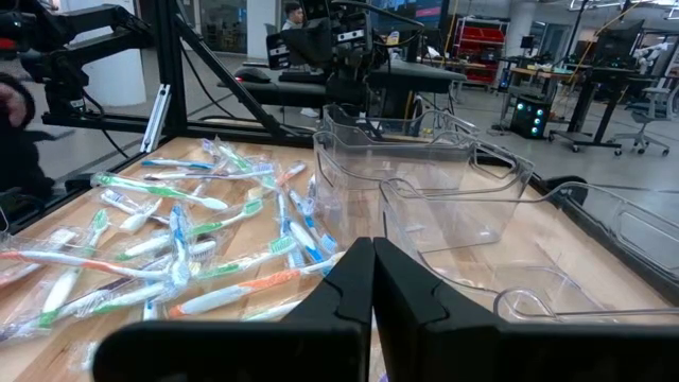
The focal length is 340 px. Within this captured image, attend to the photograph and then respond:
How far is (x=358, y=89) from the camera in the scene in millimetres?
683

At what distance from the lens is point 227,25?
4.326 metres

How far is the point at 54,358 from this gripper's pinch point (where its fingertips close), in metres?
0.266

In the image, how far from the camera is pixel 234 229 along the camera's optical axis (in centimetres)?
41.5

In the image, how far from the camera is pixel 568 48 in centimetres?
436.2

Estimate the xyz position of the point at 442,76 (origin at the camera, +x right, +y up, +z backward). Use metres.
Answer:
(0.353, 0.390, -1.155)

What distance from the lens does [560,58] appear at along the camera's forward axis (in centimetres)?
442.7

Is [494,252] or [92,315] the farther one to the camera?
[494,252]

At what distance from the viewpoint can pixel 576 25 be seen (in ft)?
13.945

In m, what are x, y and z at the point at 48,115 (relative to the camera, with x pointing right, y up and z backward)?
(-0.609, 0.164, -0.718)

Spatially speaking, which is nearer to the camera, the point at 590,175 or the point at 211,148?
the point at 211,148

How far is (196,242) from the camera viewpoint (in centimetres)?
38.1

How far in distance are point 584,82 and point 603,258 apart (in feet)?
15.860

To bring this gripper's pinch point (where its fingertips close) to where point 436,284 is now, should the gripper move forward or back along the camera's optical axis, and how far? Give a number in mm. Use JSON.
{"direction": "back", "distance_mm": 36}

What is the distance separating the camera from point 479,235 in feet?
1.514

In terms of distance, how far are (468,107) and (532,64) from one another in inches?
37.83

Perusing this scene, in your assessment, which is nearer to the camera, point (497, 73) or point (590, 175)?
point (590, 175)

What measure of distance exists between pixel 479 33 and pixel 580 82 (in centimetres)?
142.5

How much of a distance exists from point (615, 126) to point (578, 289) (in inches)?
219.00

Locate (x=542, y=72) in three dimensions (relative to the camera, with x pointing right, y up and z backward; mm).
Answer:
(2624, 1543, -4381)

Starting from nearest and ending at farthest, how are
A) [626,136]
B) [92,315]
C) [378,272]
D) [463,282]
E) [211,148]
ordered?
[378,272] < [92,315] < [463,282] < [211,148] < [626,136]

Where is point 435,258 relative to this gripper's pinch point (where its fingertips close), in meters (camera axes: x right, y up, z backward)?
(0.104, -0.058, -0.295)

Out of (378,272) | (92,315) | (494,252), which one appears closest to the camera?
(378,272)

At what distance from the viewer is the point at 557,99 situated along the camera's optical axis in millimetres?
4594

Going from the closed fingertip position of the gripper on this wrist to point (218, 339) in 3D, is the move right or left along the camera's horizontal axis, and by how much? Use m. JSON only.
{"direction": "left", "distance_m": 0.023}

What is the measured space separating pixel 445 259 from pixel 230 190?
314 mm

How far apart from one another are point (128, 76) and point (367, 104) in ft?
12.189
